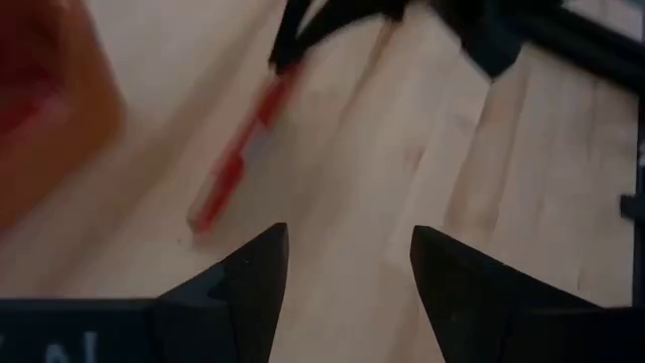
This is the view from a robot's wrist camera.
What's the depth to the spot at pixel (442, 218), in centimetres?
30.8
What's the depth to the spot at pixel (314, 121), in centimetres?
31.8
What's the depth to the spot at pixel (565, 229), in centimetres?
33.2
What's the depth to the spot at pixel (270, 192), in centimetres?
28.3
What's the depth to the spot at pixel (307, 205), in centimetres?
28.6
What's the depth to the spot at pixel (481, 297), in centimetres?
6.8
